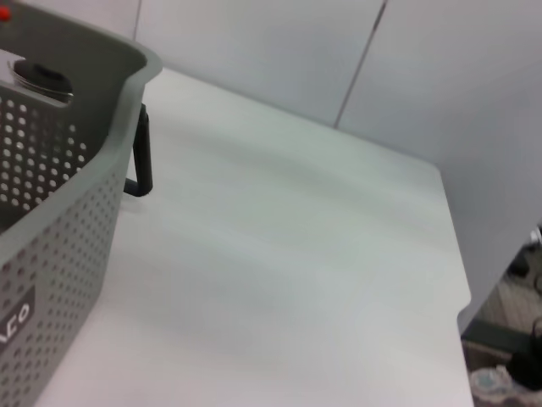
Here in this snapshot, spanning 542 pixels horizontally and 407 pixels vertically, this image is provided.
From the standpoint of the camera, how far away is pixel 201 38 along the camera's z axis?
88.9cm

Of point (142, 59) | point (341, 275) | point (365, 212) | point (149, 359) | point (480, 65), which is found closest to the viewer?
point (142, 59)

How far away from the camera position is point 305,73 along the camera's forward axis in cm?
87.3

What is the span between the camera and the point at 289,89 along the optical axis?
89.1 cm

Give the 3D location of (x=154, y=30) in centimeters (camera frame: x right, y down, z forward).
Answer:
(-19.2, -30.7, 90.2)

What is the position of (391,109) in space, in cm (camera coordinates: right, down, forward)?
(21.1, -16.2, 86.5)

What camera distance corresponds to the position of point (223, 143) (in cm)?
70.9

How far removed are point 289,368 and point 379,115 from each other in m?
0.576

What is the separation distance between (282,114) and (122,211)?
1.431 feet

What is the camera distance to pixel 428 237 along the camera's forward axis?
65.4 centimetres

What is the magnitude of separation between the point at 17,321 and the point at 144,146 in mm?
258

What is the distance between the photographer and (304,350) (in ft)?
1.384

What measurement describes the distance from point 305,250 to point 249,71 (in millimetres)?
452

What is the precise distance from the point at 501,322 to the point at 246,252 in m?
1.595

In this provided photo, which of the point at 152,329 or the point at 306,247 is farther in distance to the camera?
the point at 306,247

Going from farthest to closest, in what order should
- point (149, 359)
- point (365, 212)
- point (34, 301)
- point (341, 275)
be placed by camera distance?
point (365, 212), point (341, 275), point (149, 359), point (34, 301)

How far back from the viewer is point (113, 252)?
0.453 m

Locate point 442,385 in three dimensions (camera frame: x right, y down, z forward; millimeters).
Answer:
(148, 149, 435)

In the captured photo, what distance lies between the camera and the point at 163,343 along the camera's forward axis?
0.385 meters

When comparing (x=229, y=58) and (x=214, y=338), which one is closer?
(x=214, y=338)

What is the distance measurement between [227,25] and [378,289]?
0.548m

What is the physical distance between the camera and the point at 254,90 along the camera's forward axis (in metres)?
0.906

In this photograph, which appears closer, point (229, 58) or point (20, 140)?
point (20, 140)
